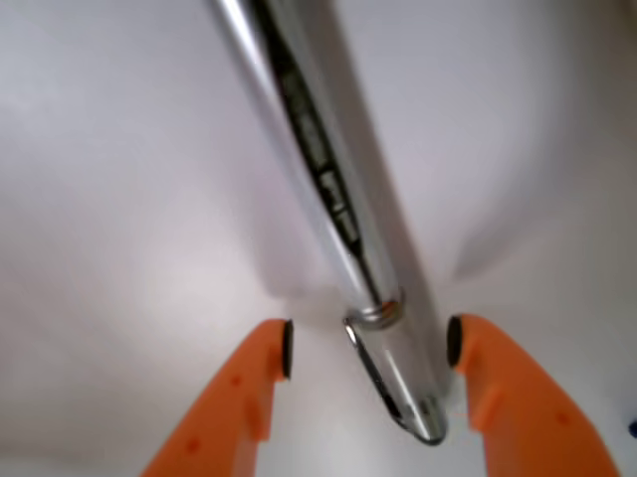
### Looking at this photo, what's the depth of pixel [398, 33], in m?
About 0.088m from the camera.

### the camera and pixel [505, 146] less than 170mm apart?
yes

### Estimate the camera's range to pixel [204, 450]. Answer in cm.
Roughly 6.0cm from the viewpoint.

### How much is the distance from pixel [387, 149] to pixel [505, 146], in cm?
Best guess: 3.5cm.

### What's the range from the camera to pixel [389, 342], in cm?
Around 11.1cm.

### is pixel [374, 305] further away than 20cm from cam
no

